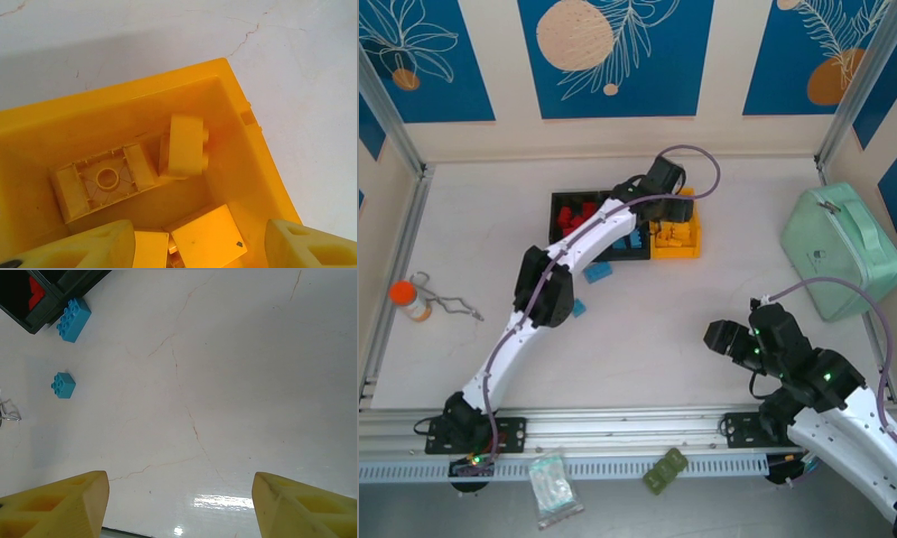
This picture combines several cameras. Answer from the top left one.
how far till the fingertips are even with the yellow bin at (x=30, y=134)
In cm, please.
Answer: 2.3 centimeters
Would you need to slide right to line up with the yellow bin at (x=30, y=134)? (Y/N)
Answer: N
